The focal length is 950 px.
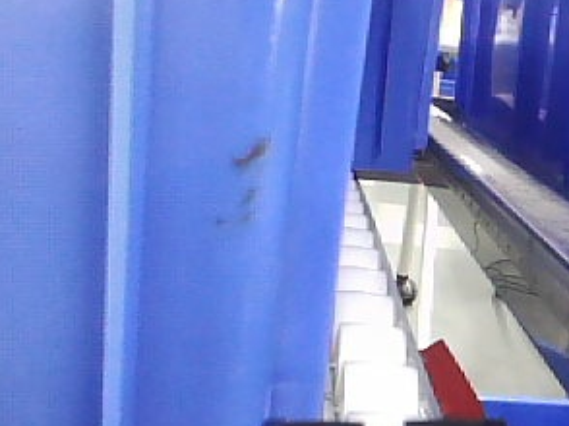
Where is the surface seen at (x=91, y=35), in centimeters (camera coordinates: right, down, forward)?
(-3.5, -3.2, 17.7)

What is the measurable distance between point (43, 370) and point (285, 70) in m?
0.08

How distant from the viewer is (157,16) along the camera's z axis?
17.6 centimetres

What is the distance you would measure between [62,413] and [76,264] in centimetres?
3.5

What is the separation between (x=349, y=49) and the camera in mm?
208

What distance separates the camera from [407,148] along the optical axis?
0.69 m

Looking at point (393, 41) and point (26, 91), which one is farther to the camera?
point (393, 41)

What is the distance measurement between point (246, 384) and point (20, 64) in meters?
0.08

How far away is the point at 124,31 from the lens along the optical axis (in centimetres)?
17.5

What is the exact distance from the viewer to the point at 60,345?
201mm

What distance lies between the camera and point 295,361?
0.23 metres

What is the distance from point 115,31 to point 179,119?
0.77 inches

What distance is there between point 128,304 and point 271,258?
3.0 centimetres

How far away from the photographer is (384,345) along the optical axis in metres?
0.33

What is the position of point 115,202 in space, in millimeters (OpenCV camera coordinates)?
(-32, -2, 186)

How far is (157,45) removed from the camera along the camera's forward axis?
0.582 ft

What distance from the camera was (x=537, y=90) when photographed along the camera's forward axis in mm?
674

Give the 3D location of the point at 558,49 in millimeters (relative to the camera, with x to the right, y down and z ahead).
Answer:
(179, -107, 616)

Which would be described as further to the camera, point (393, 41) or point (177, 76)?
point (393, 41)
